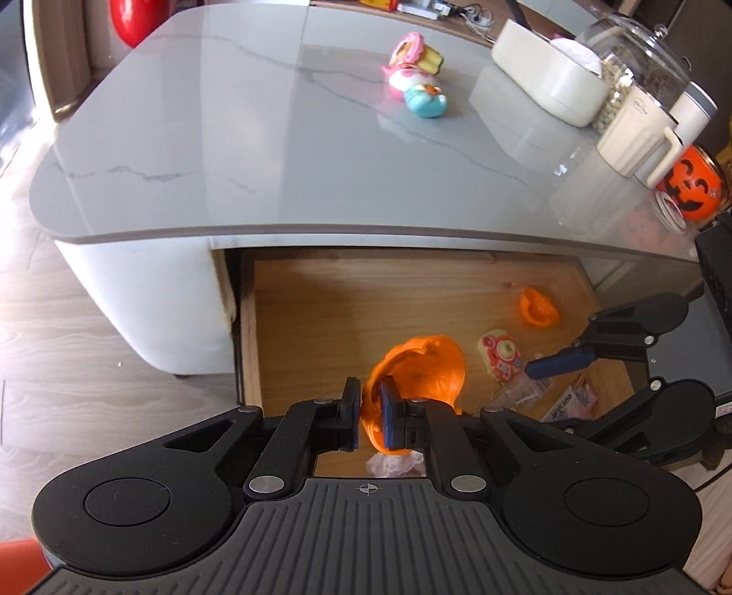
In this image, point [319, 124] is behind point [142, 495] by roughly 173 millimeters.
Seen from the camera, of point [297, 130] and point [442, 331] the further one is point [442, 331].
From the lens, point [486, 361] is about 359 millimeters away.
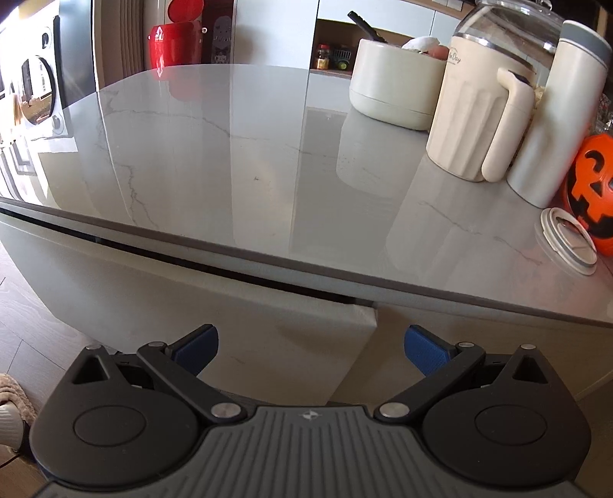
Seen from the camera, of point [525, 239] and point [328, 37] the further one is point [328, 37].
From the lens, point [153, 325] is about 203 millimeters away.
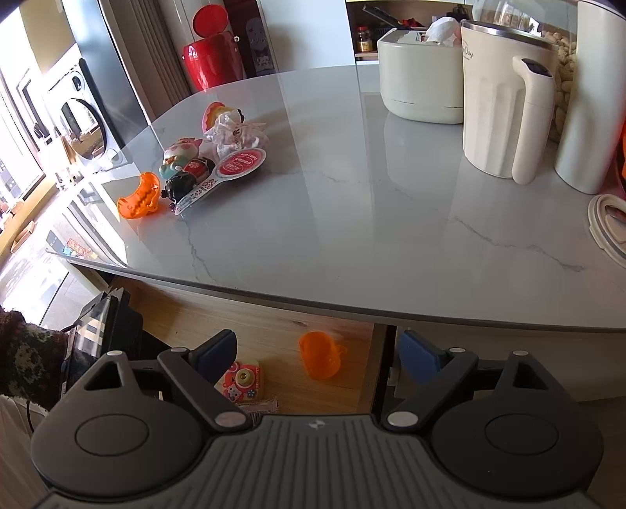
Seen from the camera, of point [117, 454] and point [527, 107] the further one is point [527, 107].
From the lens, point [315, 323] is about 328 millimeters away.
